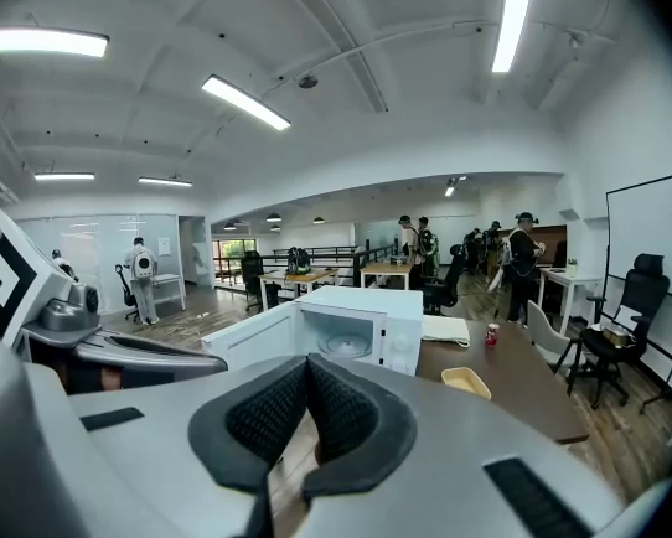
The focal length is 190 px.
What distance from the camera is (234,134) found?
116.44 inches

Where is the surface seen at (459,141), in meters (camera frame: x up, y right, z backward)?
(1.889, 1.939, -2.297)

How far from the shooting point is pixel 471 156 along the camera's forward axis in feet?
7.478

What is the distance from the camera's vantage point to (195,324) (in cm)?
268.9

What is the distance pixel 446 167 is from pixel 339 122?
81.75 inches

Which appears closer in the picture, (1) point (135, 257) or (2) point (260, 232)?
(1) point (135, 257)

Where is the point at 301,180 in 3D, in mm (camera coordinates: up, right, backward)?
(1818, -668, -3547)

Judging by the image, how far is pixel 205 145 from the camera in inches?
120.56

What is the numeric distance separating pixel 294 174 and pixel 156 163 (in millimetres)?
3604

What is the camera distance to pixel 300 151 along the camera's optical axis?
11.191 feet

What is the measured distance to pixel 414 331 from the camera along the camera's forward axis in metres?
0.502

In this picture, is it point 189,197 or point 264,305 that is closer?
point 264,305

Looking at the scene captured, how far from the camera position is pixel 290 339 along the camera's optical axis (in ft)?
2.221

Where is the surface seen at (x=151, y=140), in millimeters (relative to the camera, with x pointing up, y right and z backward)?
(2639, -3660, -2222)

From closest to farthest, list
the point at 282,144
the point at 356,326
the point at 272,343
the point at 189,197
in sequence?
the point at 272,343
the point at 356,326
the point at 282,144
the point at 189,197

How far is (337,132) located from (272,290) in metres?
3.255

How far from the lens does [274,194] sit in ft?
12.687

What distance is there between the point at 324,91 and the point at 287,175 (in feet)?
6.085

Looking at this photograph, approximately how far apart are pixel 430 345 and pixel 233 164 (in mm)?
5696

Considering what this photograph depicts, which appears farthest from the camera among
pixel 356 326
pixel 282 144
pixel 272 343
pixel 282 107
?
pixel 282 144

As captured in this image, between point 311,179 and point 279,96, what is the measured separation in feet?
5.284

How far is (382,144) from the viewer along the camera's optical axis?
2792mm
